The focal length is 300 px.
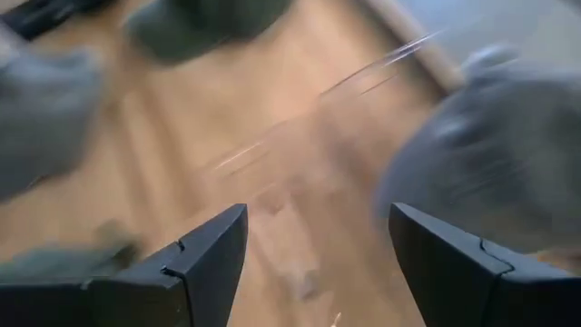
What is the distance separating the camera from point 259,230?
354 millimetres

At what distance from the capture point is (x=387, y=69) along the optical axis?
1.311 ft

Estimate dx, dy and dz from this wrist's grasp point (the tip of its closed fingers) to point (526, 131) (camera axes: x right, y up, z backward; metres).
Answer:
(0.144, 0.040, -0.084)

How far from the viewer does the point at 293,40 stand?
0.44 metres

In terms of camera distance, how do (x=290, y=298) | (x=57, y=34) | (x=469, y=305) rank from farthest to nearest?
(x=57, y=34) → (x=290, y=298) → (x=469, y=305)

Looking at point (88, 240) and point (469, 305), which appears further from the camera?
point (88, 240)

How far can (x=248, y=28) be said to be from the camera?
431mm

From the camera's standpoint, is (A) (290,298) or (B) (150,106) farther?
(B) (150,106)

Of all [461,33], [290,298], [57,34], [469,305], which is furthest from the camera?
[57,34]

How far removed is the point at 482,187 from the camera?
0.723ft

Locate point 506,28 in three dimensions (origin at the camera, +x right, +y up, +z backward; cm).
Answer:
(29.3, 18.8, -40.0)

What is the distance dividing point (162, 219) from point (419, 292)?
1.183 feet

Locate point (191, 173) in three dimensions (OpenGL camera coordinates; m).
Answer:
(-0.140, -0.012, -0.394)

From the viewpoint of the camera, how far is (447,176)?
0.806ft

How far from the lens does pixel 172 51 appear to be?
1.487 feet

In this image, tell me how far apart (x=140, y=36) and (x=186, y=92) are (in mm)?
116

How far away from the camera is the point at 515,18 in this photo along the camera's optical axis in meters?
0.40

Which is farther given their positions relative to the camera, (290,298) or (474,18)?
(474,18)

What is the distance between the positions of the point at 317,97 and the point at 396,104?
0.10 metres

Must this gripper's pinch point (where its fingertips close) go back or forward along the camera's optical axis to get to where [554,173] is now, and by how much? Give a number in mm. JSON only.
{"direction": "forward", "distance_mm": 79}

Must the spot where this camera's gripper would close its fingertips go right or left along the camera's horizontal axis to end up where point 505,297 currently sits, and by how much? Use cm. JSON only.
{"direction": "right", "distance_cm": 3.0}

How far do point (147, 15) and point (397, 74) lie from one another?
38.4cm

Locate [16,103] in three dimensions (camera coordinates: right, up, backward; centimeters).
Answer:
(-34.4, 7.6, -35.7)

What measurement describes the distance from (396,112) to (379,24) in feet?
0.48

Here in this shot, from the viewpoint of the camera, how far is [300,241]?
13.47 inches

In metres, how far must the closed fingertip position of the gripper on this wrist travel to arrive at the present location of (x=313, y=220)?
0.24

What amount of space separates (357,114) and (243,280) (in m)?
0.25
